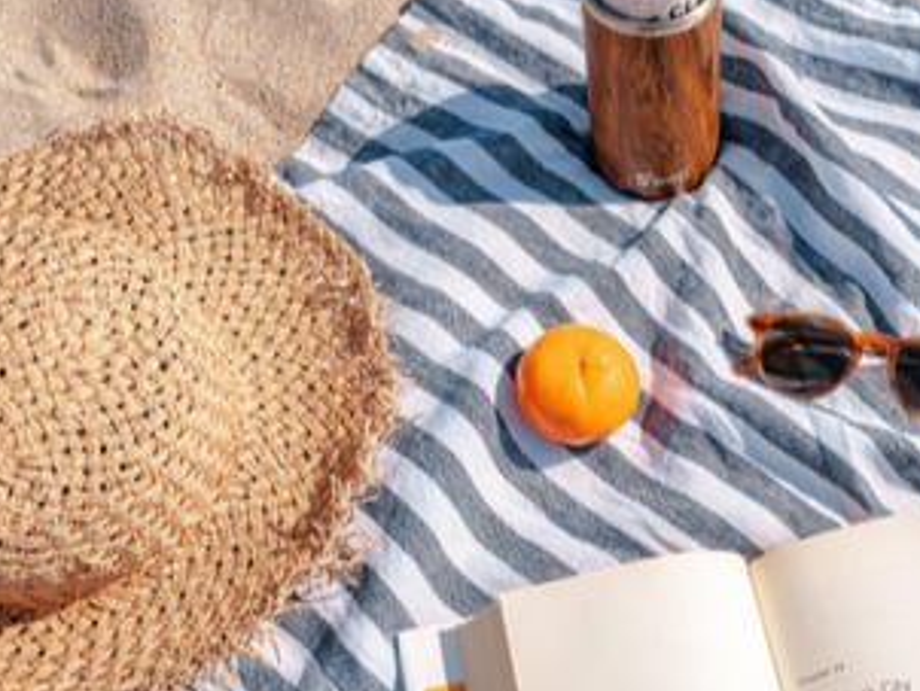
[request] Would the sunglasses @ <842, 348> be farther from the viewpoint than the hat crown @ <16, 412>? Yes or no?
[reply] Yes
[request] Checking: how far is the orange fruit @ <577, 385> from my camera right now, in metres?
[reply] Somewhere near 1.208 metres.
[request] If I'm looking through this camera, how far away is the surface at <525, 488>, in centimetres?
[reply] 122.2 centimetres or so.
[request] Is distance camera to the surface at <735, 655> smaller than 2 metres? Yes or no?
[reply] Yes
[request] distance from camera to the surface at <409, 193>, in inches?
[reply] It's roughly 51.2 inches from the lens.
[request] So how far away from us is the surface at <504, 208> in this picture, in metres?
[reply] Looks like 1.292 metres.
